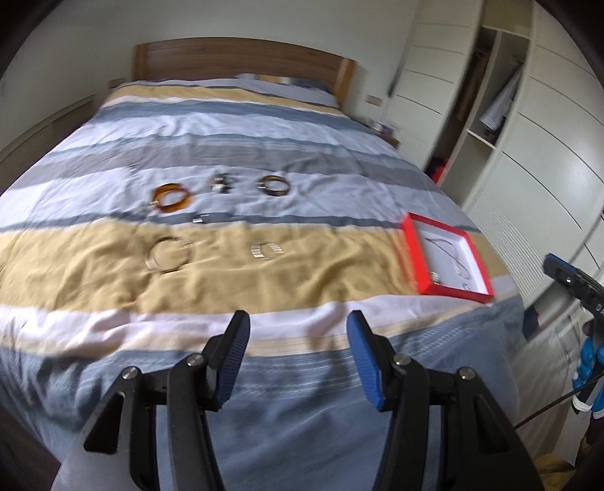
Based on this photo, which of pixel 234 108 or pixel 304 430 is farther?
pixel 234 108

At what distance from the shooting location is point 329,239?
41.1 cm

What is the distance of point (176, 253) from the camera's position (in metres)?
0.308

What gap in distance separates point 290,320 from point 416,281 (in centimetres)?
26.2

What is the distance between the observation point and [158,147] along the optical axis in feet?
1.737

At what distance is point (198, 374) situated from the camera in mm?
66

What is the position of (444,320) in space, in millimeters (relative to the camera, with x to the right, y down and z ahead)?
(256, 115, 337)

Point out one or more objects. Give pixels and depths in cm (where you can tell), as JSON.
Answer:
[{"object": "ribbed cuff", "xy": [267, 250], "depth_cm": 36.1}, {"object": "dark bangle", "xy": [274, 185]}, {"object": "amber bangle", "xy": [172, 196]}, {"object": "thin bangle", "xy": [168, 254]}]

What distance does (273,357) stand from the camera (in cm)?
23.5

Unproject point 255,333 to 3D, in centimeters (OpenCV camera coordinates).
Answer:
(-5.0, 9.0, 25.0)

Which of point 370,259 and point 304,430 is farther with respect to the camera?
point 370,259

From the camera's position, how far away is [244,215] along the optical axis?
403 millimetres

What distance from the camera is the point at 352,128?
1.105m

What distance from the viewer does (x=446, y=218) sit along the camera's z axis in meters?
0.592

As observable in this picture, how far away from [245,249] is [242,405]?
225mm

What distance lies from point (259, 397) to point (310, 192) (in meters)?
0.426

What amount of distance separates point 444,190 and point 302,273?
1.733 m

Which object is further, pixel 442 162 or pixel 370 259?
pixel 442 162
